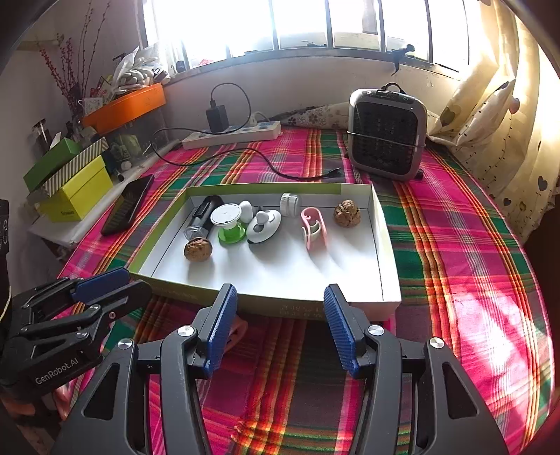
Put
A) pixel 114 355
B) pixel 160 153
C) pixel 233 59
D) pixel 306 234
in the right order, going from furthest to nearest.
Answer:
pixel 160 153 → pixel 233 59 → pixel 306 234 → pixel 114 355

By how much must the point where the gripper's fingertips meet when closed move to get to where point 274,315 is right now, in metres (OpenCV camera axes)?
(-0.004, 0.027, 0.032)

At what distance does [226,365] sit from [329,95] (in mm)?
585

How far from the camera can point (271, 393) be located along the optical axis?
0.12m

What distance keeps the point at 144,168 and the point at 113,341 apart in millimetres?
479

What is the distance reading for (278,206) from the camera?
26.1 cm

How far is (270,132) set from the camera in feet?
1.45

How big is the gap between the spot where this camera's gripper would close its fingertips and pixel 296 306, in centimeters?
2.3

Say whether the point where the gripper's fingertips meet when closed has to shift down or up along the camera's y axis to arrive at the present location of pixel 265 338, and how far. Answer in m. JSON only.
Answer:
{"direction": "down", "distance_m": 0.045}

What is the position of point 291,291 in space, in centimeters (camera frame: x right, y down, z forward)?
(1.1, 4.9, 18.3)

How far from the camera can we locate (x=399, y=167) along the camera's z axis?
10.39 inches

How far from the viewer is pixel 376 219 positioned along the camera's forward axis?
204 mm

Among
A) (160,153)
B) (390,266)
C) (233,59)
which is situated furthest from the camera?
(160,153)

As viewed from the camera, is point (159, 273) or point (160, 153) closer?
point (159, 273)

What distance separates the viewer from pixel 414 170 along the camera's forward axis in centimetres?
25.6

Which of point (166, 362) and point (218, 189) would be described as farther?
point (218, 189)

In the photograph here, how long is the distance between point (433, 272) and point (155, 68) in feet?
2.47

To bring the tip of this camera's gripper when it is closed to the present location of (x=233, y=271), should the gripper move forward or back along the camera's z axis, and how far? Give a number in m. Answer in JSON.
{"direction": "forward", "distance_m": 0.075}

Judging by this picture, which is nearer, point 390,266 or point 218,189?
point 390,266

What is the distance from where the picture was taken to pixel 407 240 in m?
0.21

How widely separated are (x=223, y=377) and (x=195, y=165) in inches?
15.43

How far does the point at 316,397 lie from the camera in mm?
118

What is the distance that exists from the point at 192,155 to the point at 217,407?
0.49 meters

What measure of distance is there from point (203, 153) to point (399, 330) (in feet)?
1.62

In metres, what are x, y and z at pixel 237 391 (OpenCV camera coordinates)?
(-0.030, 0.115, 0.126)

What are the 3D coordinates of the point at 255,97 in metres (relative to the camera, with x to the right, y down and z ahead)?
(-0.063, -0.377, 0.501)

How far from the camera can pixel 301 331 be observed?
157 mm
